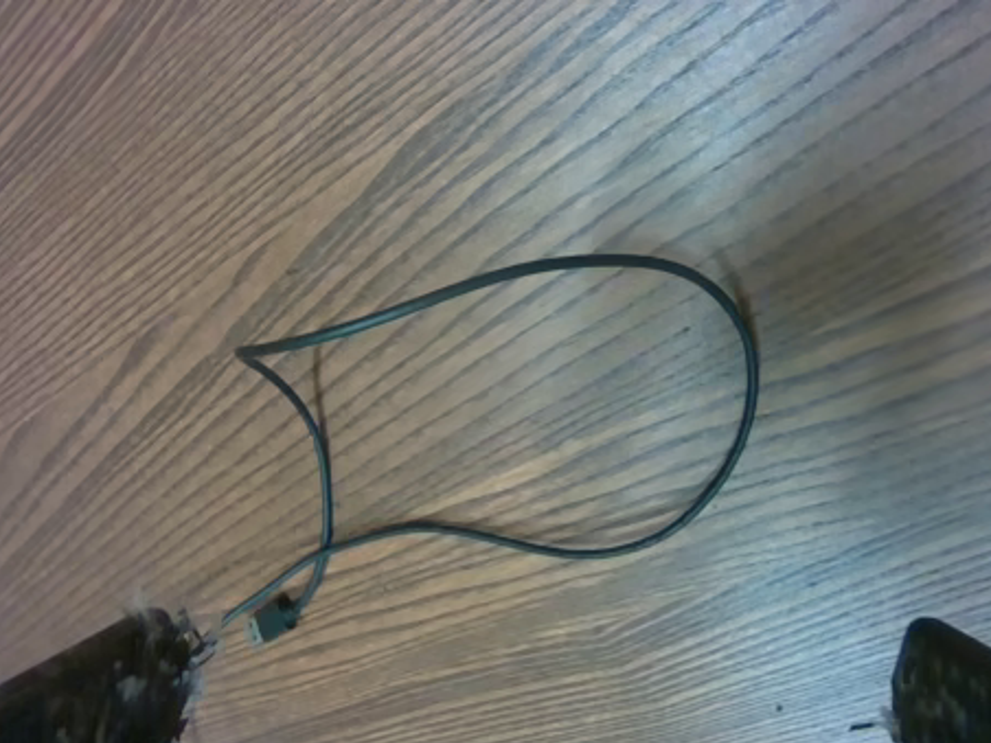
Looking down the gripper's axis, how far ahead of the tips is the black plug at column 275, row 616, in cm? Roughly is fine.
Close to 18 centimetres.
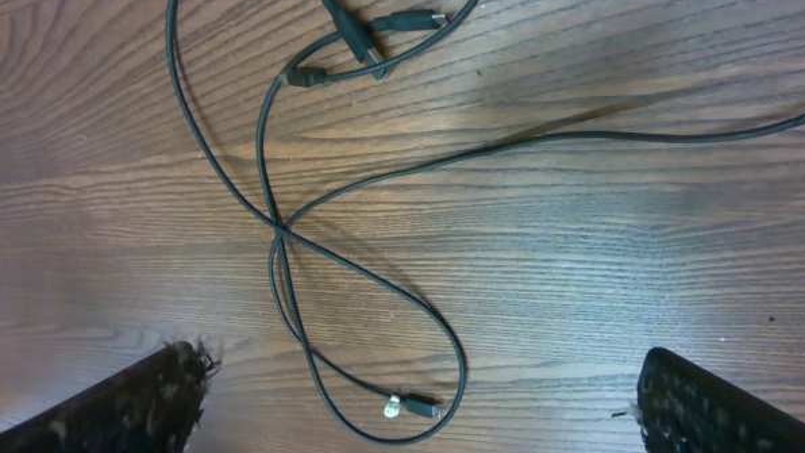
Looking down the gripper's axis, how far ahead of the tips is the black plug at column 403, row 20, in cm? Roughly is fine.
Close to 16 centimetres.
